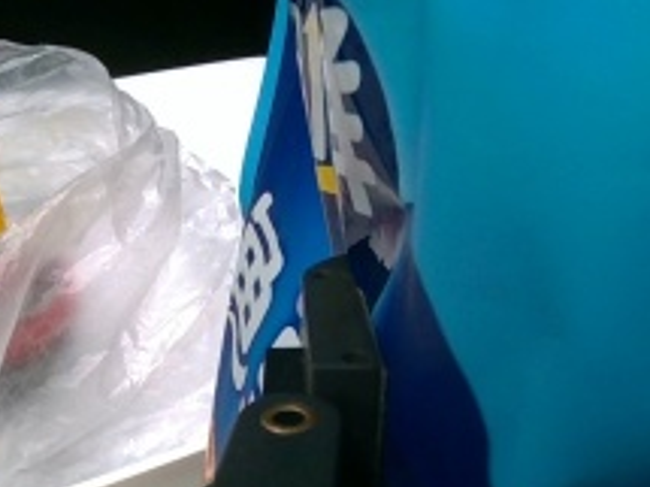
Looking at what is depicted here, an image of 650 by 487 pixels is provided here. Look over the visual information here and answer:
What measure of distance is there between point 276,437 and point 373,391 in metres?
0.015

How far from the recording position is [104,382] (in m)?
0.268

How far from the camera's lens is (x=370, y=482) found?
3.03 inches

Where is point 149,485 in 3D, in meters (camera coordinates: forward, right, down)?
(0.226, -0.062, 0.085)

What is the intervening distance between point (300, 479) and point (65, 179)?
416 millimetres

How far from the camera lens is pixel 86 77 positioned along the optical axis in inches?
15.50

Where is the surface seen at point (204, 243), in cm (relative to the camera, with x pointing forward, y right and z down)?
(35.4, -6.5, 0.0)

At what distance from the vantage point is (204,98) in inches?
23.24

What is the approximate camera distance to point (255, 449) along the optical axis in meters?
0.064

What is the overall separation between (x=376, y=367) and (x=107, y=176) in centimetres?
21.6

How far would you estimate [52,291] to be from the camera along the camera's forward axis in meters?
0.248

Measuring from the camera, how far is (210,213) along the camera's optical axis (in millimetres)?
372

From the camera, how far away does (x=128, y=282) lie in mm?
270

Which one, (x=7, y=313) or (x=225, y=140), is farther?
(x=225, y=140)

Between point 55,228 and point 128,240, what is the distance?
3.4 centimetres

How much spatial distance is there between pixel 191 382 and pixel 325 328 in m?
0.249

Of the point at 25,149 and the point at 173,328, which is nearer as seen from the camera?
the point at 173,328

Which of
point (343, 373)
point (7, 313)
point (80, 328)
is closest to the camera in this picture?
point (343, 373)

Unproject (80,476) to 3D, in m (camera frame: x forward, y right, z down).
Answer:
(0.295, -0.113, 0.107)

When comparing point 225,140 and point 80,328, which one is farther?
point 225,140

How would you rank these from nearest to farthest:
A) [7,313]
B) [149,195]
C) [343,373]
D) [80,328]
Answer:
[343,373], [7,313], [80,328], [149,195]

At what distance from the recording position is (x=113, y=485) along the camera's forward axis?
0.217 meters

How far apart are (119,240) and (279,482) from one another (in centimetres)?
22.3
